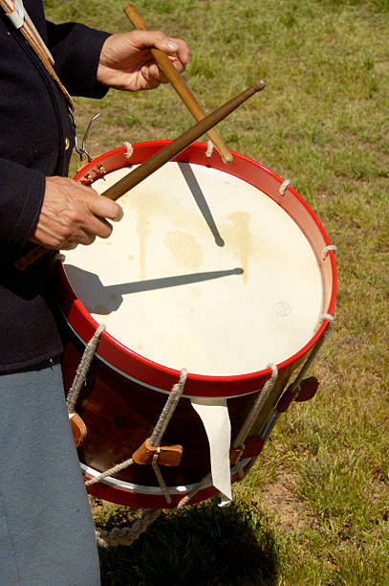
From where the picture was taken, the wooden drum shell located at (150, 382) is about 1313 mm away.
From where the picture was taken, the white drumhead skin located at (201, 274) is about 1461 mm away.
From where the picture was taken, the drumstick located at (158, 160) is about 1259 mm away.
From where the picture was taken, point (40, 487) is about 1302 mm away.
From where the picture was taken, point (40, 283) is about 1330 mm away.
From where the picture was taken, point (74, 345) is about 1354 mm away.
